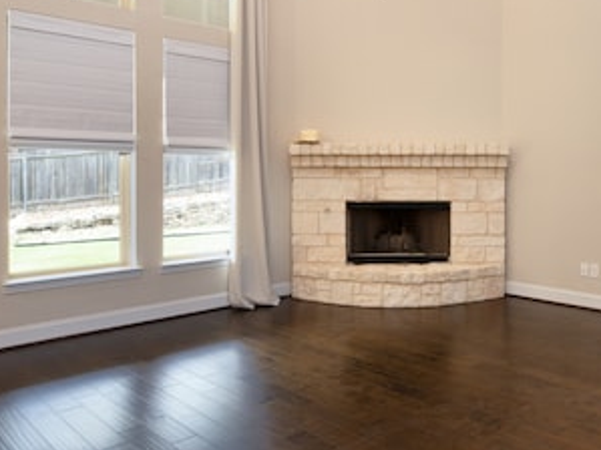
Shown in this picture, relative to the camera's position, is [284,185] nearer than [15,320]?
No

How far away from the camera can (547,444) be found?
247 centimetres

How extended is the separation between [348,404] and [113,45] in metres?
3.40

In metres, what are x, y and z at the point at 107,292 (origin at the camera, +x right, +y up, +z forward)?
(-1.47, -0.50, 4.87)

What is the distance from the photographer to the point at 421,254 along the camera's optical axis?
576cm

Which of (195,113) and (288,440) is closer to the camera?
(288,440)

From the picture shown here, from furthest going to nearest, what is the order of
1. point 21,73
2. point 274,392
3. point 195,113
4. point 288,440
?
point 195,113 → point 21,73 → point 274,392 → point 288,440

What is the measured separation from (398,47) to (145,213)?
289 centimetres

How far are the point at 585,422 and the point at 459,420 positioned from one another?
627 mm

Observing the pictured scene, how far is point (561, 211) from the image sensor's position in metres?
4.94

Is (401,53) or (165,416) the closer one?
(165,416)

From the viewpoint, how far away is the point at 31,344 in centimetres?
452

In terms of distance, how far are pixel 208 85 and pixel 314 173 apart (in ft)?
4.33

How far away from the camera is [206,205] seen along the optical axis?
212 inches

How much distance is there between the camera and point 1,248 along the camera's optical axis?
4.38 metres

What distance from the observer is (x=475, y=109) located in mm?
5407

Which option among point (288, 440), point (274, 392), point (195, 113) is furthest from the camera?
point (195, 113)

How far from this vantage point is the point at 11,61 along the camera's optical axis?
14.2ft

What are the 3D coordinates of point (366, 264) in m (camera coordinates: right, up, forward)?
(0.71, -0.38, 5.67)

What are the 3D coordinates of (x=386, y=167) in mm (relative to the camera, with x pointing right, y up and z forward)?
(901, 589, 5540)

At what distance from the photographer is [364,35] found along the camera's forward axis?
5563 mm

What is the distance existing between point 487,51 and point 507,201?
5.12 feet

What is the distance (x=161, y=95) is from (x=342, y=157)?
1.75 m
